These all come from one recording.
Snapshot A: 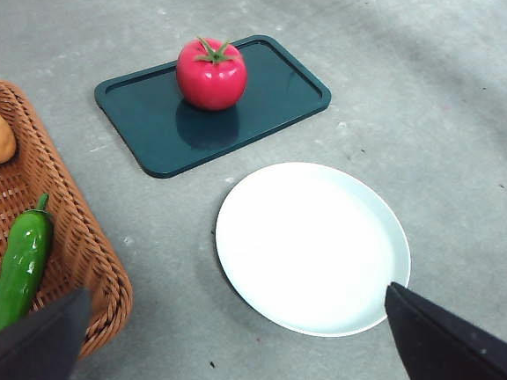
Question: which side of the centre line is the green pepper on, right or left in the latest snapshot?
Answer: left

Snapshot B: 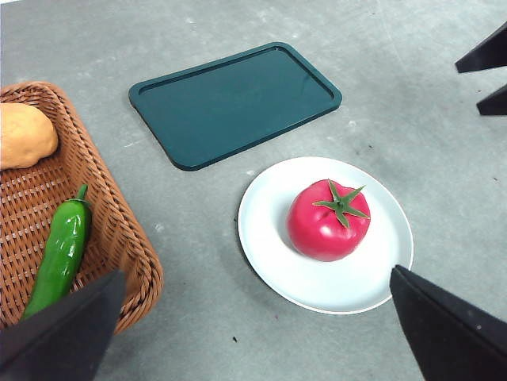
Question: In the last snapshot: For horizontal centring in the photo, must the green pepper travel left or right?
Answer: right

